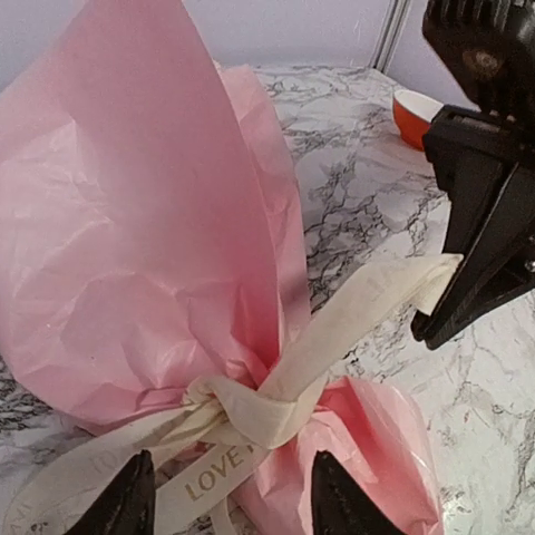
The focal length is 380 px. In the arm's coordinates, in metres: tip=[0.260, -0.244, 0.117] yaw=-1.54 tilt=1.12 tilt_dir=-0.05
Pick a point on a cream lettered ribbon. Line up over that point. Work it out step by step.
Cream lettered ribbon: at (242, 422)
Where the gripper would land: (208, 495)
Gap right in the picture ≈ 0.011 m
Gap up in the picture ≈ 0.027 m
Picture right, in the arm's axes = (cos(yaw), sin(yaw)) = (cos(-1.54), sin(-1.54)) = (0.031, -1.000)
Picture up, in the arm's axes = (-sin(yaw), cos(yaw)) = (1.000, 0.031)
Move = gap right × picture right + gap up × picture up = 0.011 × (0.031, -1.000) + 0.027 × (1.000, 0.031) = (0.027, -0.010) m
Target = tip + move = (0.260, -0.244) + (0.027, -0.010) = (0.287, -0.254) m
Length of the move = √(0.027² + (-0.010)²) = 0.029 m
Already lined up (within 0.02 m)? 0.029 ≥ 0.02, so no
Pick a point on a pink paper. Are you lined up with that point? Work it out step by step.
Pink paper: at (118, 212)
Where the gripper would land: (208, 495)
Gap right in the picture ≈ -0.053 m
Gap up in the picture ≈ 0.126 m
Picture right, in the arm's axes = (cos(yaw), sin(yaw)) = (cos(-1.54), sin(-1.54)) = (0.031, -1.000)
Picture up, in the arm's axes = (-sin(yaw), cos(yaw)) = (1.000, 0.031)
Move = gap right × picture right + gap up × picture up = -0.053 × (0.031, -1.000) + 0.126 × (1.000, 0.031) = (0.124, 0.057) m
Target = tip + move = (0.260, -0.244) + (0.124, 0.057) = (0.384, -0.187) m
Length of the move = √(0.124² + 0.057²) = 0.136 m
Lined up (within 0.02 m)? 0.136 ≥ 0.02, so no
